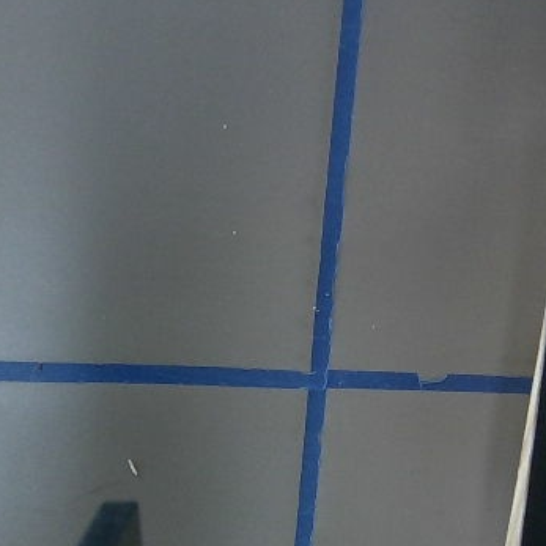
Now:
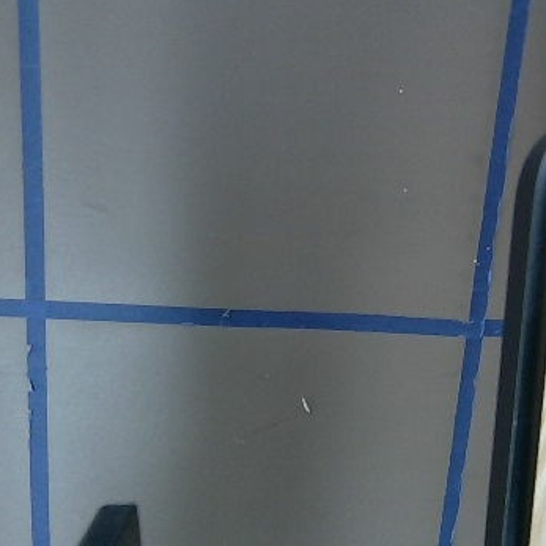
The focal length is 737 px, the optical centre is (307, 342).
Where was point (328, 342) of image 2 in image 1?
[155, 397]
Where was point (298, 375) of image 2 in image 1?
[122, 434]
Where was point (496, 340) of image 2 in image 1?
[342, 392]
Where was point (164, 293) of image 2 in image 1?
out of view
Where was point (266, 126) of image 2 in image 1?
[75, 163]
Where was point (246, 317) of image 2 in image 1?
[60, 371]
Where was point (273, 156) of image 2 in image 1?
[84, 195]
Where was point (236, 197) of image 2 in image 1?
[44, 240]
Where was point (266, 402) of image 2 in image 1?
[88, 465]
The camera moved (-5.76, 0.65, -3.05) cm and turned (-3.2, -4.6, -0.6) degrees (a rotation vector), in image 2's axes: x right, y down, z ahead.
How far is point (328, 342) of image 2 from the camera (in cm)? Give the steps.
Match in image 1: (155, 397)
Lens distortion: small
With the camera's turn undone = (155, 397) rotated by (3.2, 4.6, 0.6) degrees = (216, 354)
Shift in x = 216 − 328 = -112 px
Pixels from centre = 216 − 307 = -91 px
Depth = (focal length × move right − pixels from centre × move ahead) ÷ shift = (737 × (-5.76) − (-91) × (-3.05)) ÷ (-112) = (-4245.12 − 277.55) ÷ (-112) = -4522.67 ÷ (-112) = 40.4 cm
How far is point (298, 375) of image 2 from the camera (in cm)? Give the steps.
Match in image 1: (122, 434)
Lens distortion: small
With the camera's turn undone = (122, 434) rotated by (3.2, 4.6, 0.6) degrees = (184, 390)
Shift in x = 184 − 298 = -114 px
Pixels from centre = 184 − 307 = -123 px
Depth = (focal length × move right − pixels from centre × move ahead) ÷ shift = (737 × (-5.76) − (-123) × (-3.05)) ÷ (-114) = (-4245.12 − 375.15) ÷ (-114) = -4620.27 ÷ (-114) = 40.5 cm
